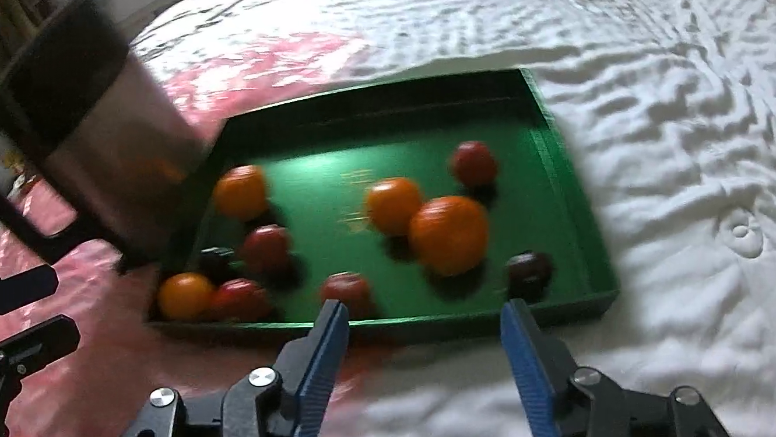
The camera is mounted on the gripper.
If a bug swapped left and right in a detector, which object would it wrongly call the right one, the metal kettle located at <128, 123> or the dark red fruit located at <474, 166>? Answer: the metal kettle
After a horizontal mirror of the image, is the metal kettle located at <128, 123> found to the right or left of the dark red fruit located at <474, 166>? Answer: right
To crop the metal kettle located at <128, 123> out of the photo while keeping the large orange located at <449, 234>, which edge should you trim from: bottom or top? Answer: top
